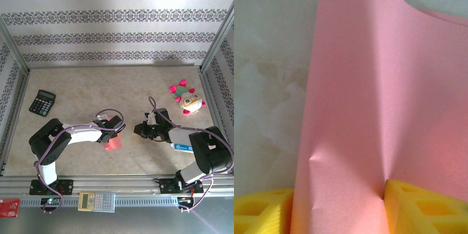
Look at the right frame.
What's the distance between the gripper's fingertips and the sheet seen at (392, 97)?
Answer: Estimated at 51 mm.
